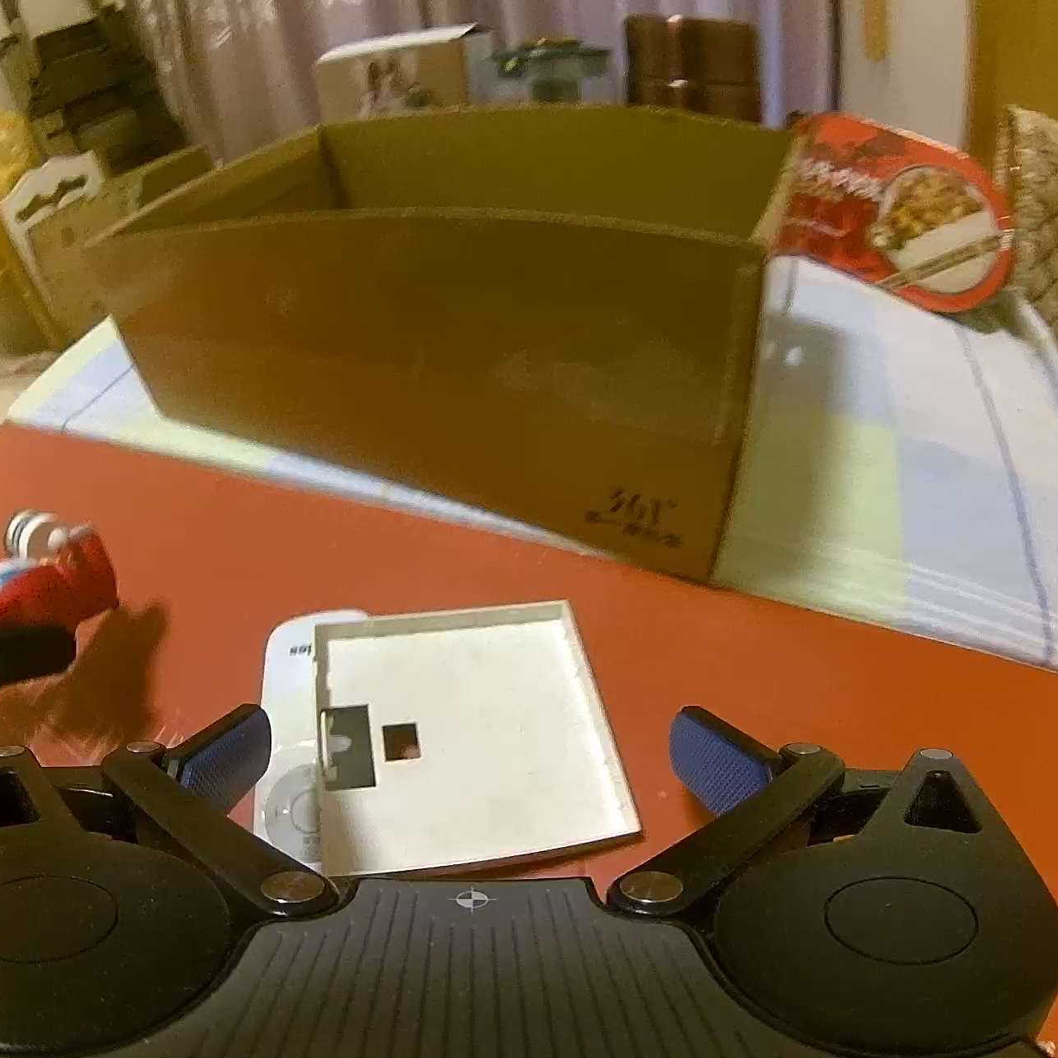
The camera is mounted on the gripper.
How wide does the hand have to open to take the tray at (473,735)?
8.9cm.
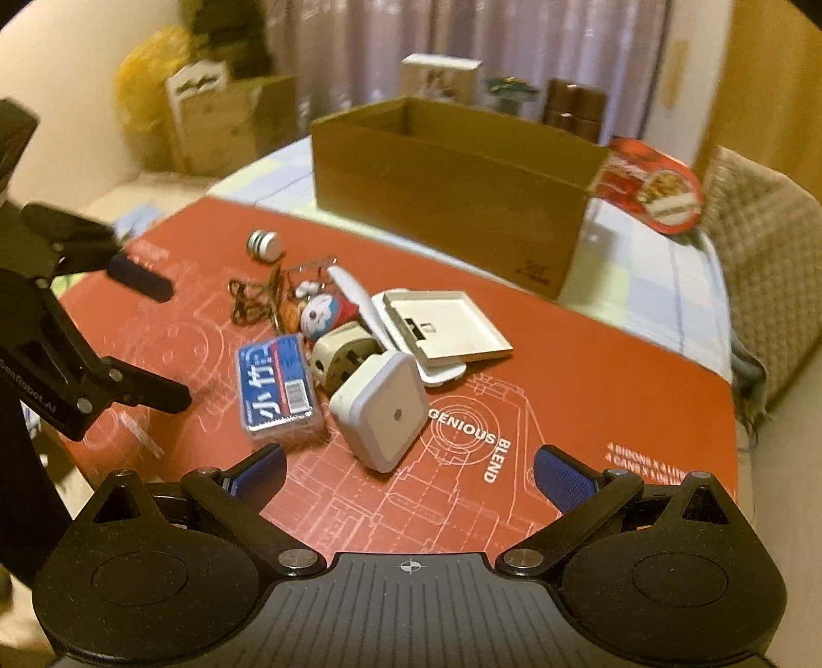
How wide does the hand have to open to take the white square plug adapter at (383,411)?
6.7cm.
